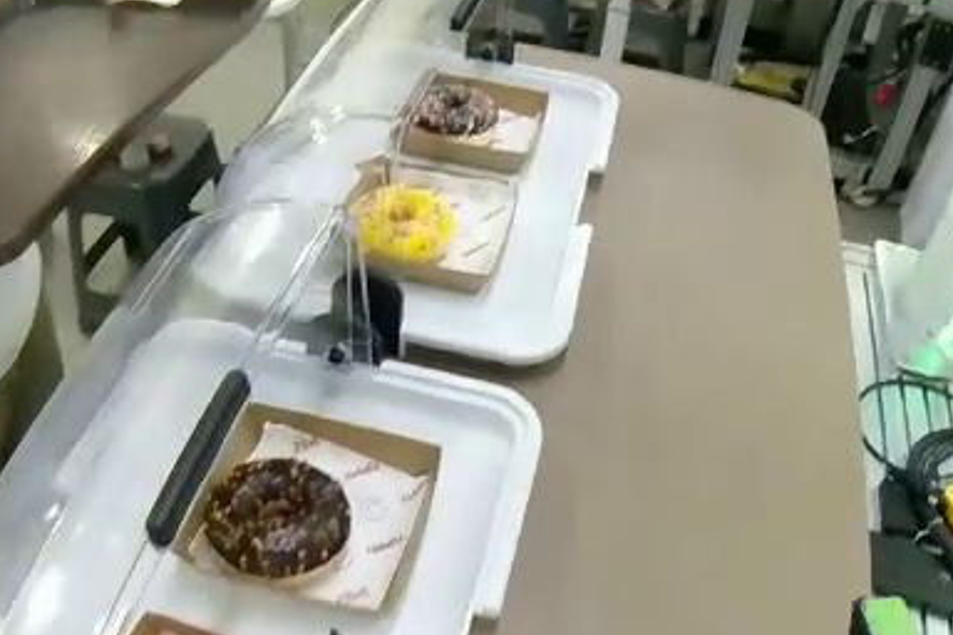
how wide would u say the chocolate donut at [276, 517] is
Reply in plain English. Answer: Roughly 9.1 centimeters.
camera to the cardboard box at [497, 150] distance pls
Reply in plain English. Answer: The camera is 84.2 centimeters from the cardboard box at [497, 150].
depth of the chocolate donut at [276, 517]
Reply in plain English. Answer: Close to 54.3 centimeters.
